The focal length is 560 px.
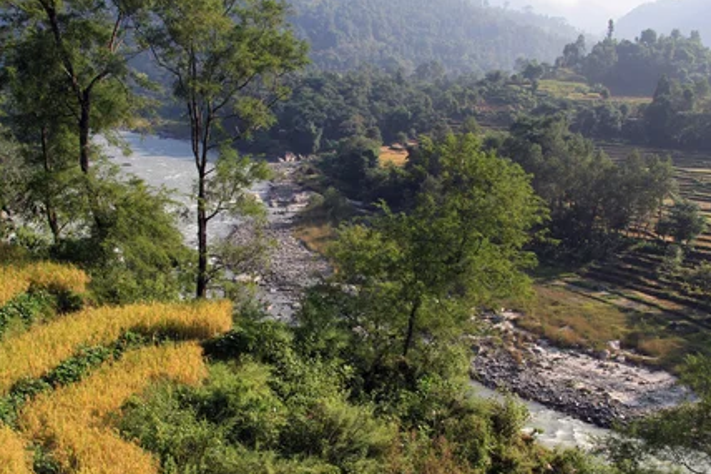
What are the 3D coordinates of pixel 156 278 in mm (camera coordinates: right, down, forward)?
(-4989, 1049, 13785)

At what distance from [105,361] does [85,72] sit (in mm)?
7427

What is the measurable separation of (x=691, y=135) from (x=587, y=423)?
211 feet

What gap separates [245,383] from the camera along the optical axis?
9.00m

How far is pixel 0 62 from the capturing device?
13.3 metres

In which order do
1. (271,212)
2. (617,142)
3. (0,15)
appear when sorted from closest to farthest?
(0,15) → (271,212) → (617,142)

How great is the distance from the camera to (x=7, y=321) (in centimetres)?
970

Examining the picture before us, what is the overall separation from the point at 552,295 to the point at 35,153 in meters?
34.4

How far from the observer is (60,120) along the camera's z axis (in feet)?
45.2

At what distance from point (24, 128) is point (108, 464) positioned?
11141mm

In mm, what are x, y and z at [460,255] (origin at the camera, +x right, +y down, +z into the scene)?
(2685, 488, 14447)

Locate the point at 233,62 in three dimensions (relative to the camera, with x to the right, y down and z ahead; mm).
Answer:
(-2948, -4165, 13600)

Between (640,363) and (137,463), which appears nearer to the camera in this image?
(137,463)

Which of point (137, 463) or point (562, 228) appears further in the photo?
point (562, 228)

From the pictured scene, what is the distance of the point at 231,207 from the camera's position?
14.2 meters

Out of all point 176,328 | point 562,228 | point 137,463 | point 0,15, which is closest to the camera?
point 137,463

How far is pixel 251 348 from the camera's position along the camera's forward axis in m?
10.6

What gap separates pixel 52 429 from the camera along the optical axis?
265 inches

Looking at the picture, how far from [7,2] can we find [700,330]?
125 ft

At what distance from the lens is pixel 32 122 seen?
45.5ft

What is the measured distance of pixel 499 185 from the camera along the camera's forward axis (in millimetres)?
14413

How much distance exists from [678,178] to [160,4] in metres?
63.5

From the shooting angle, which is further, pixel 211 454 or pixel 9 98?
pixel 9 98
